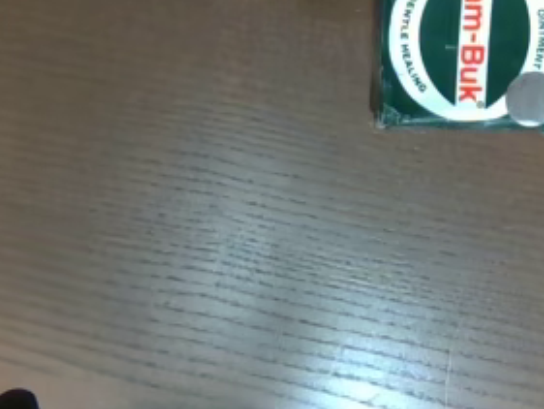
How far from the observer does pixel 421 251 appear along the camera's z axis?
24.3cm

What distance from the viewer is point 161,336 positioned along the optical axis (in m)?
0.269

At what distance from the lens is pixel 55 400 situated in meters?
0.285

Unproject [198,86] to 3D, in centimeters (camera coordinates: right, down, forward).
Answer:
(-2.6, -4.4, 23.8)

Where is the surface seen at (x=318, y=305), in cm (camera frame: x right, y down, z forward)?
(2.0, 4.1, 25.6)

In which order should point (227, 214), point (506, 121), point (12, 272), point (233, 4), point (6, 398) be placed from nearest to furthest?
1. point (6, 398)
2. point (506, 121)
3. point (233, 4)
4. point (227, 214)
5. point (12, 272)

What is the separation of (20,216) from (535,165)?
20.3cm

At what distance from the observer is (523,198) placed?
0.232 m

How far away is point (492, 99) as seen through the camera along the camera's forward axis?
0.199 m

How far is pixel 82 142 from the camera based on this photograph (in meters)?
0.250

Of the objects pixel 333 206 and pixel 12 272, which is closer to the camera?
pixel 333 206

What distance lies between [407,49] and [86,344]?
0.589 ft

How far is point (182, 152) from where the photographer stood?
24.6 centimetres

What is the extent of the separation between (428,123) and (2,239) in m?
0.176

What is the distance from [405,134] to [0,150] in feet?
0.513

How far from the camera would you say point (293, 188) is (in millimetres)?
244

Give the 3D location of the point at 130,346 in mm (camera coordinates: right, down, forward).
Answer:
(-58, 60, 272)

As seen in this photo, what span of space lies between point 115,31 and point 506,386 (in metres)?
0.209

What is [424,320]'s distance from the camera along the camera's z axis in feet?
0.824

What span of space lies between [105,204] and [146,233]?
19mm

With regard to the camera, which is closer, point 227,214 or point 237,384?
point 227,214

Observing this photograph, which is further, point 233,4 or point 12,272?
point 12,272

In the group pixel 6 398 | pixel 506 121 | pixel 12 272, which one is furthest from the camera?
pixel 12 272
